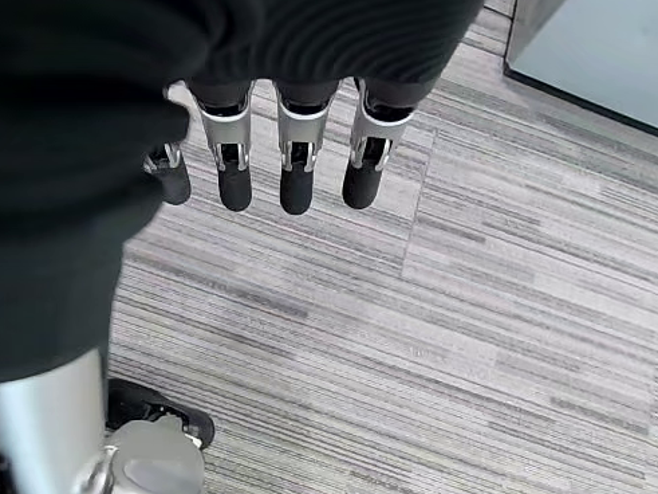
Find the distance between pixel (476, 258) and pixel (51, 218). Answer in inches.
29.6
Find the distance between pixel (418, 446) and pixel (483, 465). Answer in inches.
3.9
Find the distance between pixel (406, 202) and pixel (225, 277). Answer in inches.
13.2
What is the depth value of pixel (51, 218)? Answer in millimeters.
51
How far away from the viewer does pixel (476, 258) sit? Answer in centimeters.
74.9
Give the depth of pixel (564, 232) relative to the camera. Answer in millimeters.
805
